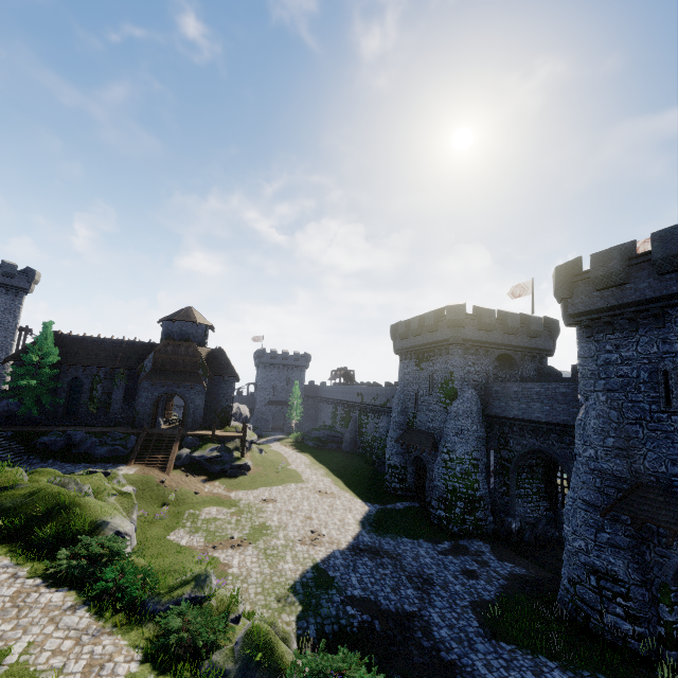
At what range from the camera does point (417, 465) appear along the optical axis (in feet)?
105

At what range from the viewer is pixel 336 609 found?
47.0ft

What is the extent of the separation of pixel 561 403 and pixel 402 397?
15.6m

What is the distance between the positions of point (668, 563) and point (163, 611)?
18.6 meters

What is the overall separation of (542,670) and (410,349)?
955 inches

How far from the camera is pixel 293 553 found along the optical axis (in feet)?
61.8

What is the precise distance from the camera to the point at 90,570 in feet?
36.6

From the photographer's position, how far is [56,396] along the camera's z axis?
112 feet

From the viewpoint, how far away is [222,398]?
3912cm

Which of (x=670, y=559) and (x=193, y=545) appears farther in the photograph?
(x=193, y=545)

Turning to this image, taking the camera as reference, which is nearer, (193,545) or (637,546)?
(637,546)

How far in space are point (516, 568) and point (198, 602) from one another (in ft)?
59.3

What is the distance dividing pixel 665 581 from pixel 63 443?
38.8m

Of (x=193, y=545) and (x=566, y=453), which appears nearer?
(x=193, y=545)

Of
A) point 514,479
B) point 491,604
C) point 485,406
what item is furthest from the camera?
point 485,406

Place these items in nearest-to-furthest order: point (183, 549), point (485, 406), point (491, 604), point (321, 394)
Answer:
point (491, 604)
point (183, 549)
point (485, 406)
point (321, 394)

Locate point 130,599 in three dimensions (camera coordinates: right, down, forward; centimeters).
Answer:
(-656, 820, 1069)

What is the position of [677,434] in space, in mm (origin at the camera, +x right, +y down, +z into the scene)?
(13596, 3851, 13617)

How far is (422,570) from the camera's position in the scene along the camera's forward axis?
1866 cm

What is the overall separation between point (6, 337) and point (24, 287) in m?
6.93

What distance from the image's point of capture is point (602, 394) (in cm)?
1645

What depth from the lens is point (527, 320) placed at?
29547 millimetres

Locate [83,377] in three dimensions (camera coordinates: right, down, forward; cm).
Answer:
(-2656, 401, 3519)
